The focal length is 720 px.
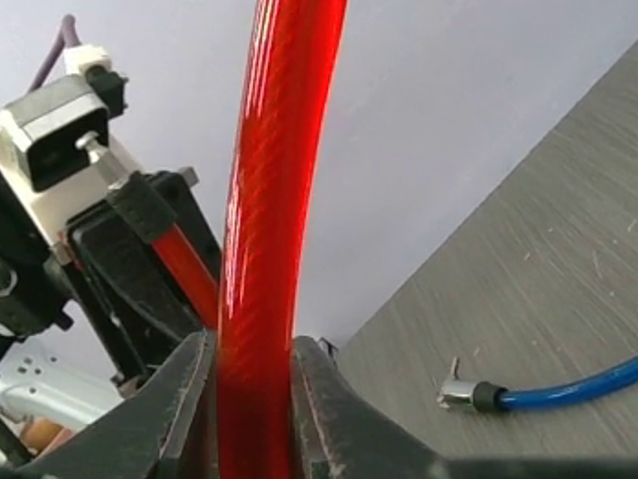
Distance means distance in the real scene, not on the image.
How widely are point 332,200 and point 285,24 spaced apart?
0.790m

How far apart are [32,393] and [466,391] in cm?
37.5

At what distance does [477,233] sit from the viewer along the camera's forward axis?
0.794 m

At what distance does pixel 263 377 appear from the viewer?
0.114m

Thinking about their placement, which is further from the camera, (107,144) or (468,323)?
(468,323)

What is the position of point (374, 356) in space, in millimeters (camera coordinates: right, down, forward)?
(61, 131, 807)

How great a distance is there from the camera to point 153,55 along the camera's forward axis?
2.696ft

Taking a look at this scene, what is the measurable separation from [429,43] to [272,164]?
76.7 centimetres

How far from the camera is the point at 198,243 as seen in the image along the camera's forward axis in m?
0.330

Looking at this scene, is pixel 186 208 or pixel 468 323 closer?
pixel 186 208

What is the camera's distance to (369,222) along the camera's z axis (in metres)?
0.906

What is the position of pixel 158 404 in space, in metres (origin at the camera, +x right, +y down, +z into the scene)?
(-0.022, 0.023, 0.098)

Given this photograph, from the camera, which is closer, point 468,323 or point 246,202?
point 246,202

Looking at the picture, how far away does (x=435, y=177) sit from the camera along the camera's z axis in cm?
88.9

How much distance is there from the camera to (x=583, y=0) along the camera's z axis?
0.825m

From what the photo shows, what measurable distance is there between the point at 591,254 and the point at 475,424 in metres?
0.169

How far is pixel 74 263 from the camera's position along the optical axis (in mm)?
327

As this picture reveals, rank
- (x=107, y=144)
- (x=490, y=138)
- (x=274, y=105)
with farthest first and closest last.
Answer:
(x=490, y=138) → (x=107, y=144) → (x=274, y=105)

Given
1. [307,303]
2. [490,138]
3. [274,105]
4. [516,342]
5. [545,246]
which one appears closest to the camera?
[274,105]

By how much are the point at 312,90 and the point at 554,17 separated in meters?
0.802

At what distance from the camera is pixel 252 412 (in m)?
0.115

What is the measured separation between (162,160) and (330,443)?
812 mm

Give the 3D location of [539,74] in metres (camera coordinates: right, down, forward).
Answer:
(0.252, -0.189, 0.851)
